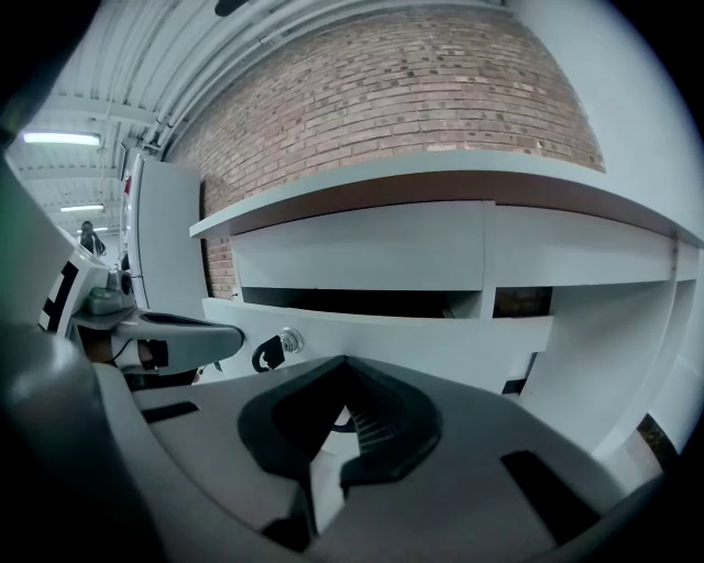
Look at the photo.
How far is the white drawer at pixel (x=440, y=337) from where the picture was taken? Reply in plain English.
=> The white drawer at pixel (x=440, y=337) sits about 9.5 cm away.
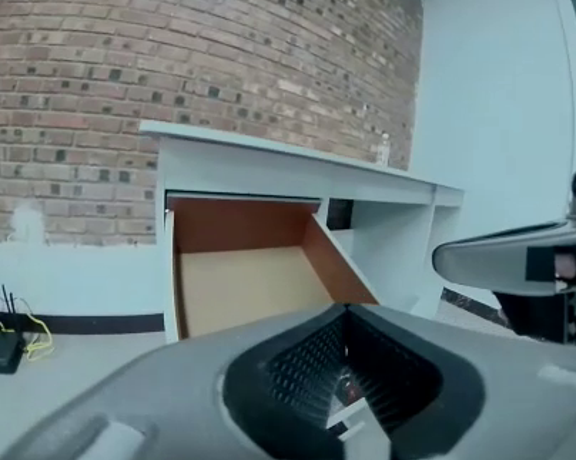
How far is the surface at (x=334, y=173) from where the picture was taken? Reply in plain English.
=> The surface at (x=334, y=173) sits about 46.1 cm away.
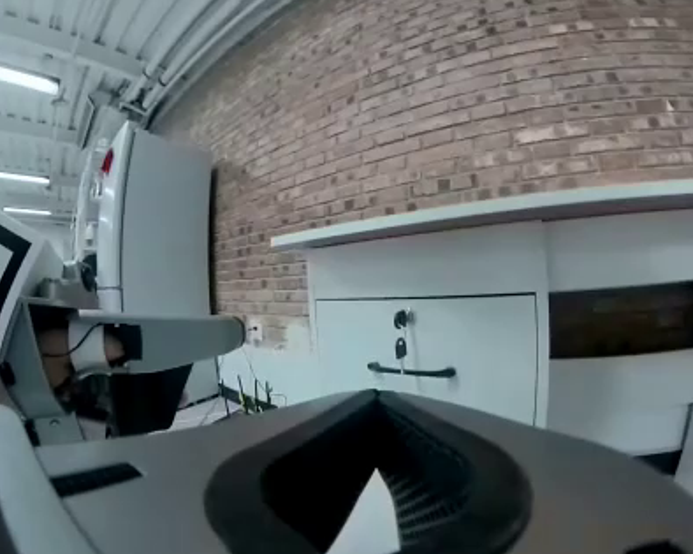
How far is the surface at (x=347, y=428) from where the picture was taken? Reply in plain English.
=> The surface at (x=347, y=428) sits about 8.9 cm away.
